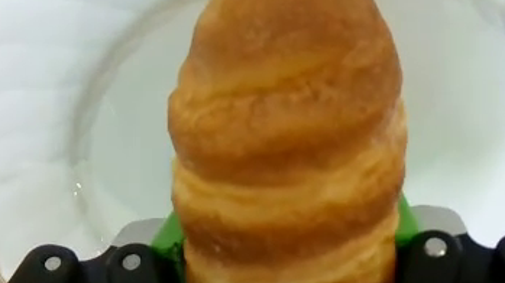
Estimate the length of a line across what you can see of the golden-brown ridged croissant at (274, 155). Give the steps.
Real size ≈ 4.5 cm
Edges: (175, 155), (405, 155)
Apparent size = 405 - 175 = 230 px
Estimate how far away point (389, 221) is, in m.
0.099
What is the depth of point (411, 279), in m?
0.092
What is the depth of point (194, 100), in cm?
9.5
